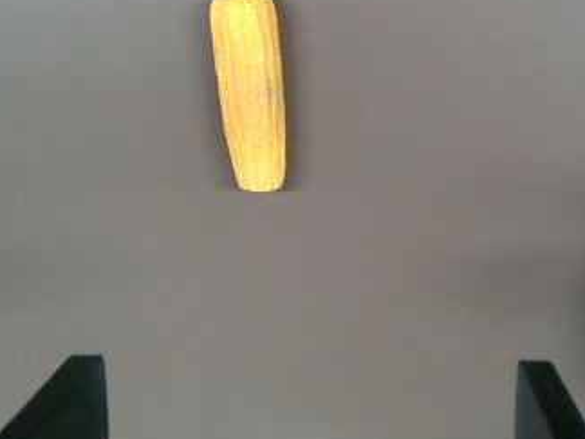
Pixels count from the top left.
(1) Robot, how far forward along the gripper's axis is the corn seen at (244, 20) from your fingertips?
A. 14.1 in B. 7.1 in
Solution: A. 14.1 in
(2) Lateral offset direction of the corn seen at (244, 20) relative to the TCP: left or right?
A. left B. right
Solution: A. left
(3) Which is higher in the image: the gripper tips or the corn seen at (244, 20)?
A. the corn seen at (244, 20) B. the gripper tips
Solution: A. the corn seen at (244, 20)
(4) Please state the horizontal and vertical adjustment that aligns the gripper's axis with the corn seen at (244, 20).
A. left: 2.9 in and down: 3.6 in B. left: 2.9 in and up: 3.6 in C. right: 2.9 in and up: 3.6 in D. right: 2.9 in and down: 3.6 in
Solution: B. left: 2.9 in and up: 3.6 in
